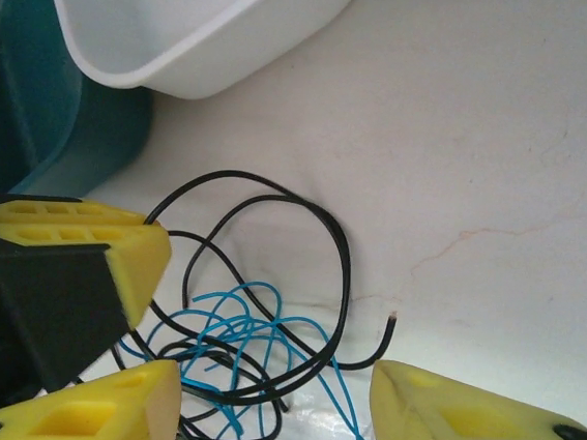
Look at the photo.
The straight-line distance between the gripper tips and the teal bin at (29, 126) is 34.2 centimetres.
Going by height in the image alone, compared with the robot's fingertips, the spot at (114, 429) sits lower.
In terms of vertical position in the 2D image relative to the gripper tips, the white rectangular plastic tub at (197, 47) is further up.
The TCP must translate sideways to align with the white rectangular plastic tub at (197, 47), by 3.4 centimetres to the left.
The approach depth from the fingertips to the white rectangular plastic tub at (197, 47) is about 12.3 centimetres.
